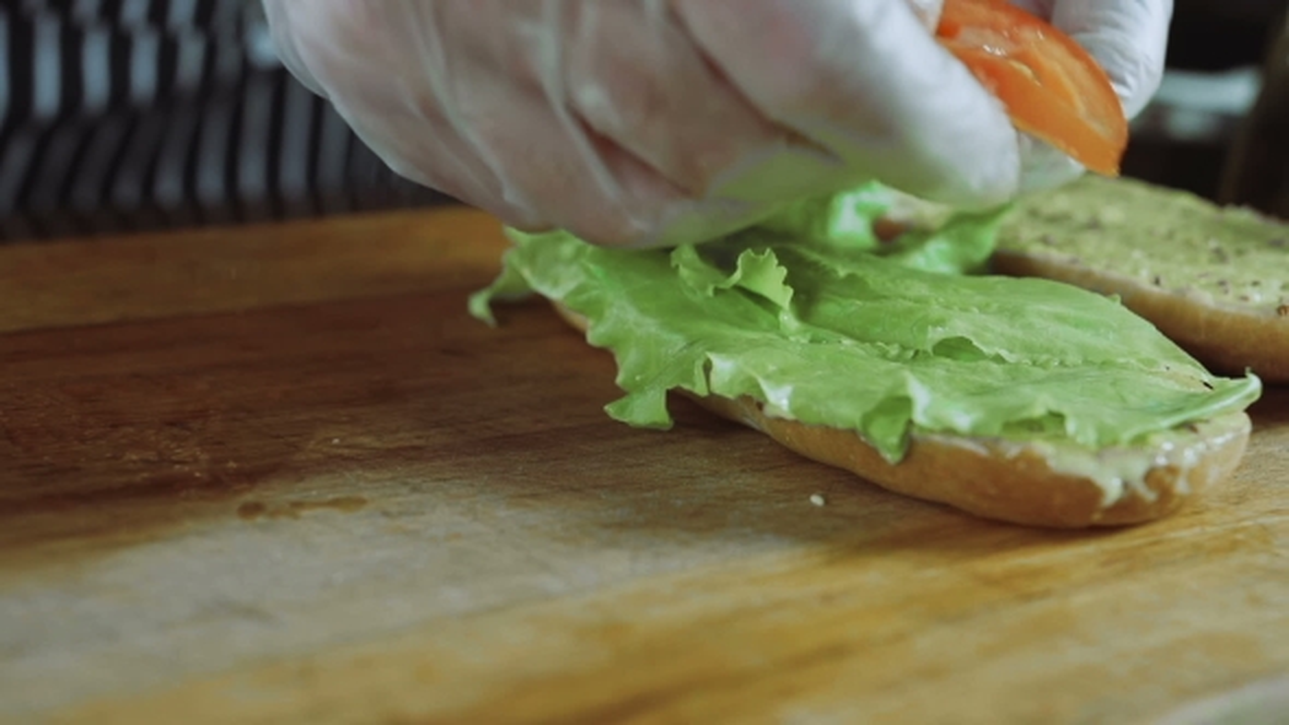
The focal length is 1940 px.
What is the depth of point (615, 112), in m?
0.403
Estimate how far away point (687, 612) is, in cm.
35.3
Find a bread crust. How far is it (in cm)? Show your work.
Pixel: (1008, 468)
Endpoints: (556, 304), (1224, 474)
Size in the image = √((1224 − 556)² + (474 − 304)²) = 689 px
Real size ≈ 13.8 cm
Distance from the camera = focal length × real size ÷ size in the image = 1940 × 13.8 ÷ 689 = 38.9 cm
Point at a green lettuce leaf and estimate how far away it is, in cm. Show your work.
Pixel: (872, 333)
Endpoints: (479, 293), (1259, 391)
Size in the image = √((1259 − 479)² + (391 − 293)²) = 786 px
Real size ≈ 17.9 cm
Distance from the camera = focal length × real size ÷ size in the image = 1940 × 17.9 ÷ 786 = 44.2 cm
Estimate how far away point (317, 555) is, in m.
0.370
